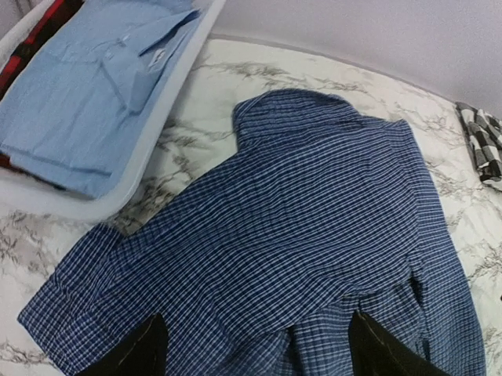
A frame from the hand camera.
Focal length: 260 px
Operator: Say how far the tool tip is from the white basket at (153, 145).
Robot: 5.4 inches.
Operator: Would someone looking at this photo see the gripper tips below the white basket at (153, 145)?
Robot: Yes.
